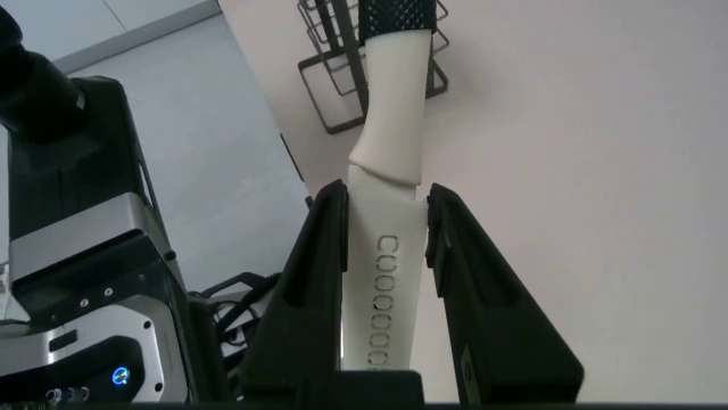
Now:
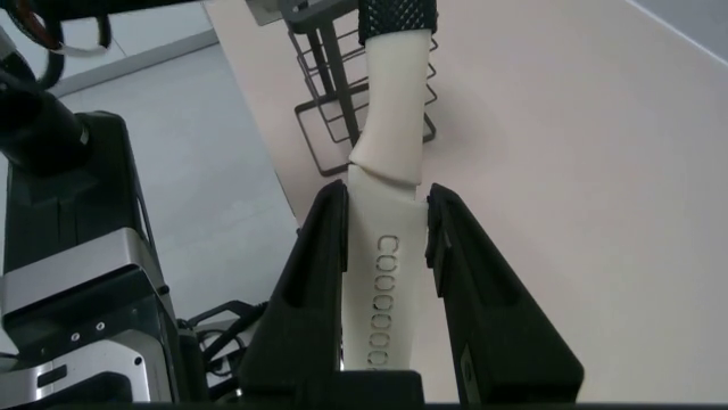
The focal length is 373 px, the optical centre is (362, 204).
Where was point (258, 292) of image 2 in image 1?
[270, 263]
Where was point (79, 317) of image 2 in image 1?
[87, 282]
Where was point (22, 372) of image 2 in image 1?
[33, 337]
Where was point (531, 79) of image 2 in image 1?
[551, 22]
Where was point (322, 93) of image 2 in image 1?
[327, 50]
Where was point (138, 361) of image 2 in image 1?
[147, 325]
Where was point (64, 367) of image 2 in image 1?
[74, 332]
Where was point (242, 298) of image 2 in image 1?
[254, 270]
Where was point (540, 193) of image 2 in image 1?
[562, 143]
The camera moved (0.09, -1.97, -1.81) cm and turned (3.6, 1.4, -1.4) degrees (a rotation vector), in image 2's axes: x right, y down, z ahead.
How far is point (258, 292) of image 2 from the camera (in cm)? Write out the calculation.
Match in image 1: (270, 263)
Lens distortion: small
Corrected for the turn = (270, 263) rotated by (-3.6, -1.4, 1.4) degrees = (257, 285)
Parallax in y = 285 - 292 = -7 px, too small to triangulate
Estimated depth ≈ 121.8 cm
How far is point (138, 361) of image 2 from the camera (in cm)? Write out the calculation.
Match in image 1: (147, 325)
Lens distortion: small
Corrected for the turn = (147, 325) rotated by (-3.6, -1.4, 1.4) degrees = (126, 348)
Parallax in y = 348 - 361 = -13 px
Pixels from centre = 348 - 204 = 144 px
Depth = (focal length * move down - pixels from centre * move ahead) / parallax = (373 * (-1.97) - 144 * (-1.81)) / (-13) = (-734.81 - (-260.64)) / (-13) = -474.17 / (-13) = 36.5 cm
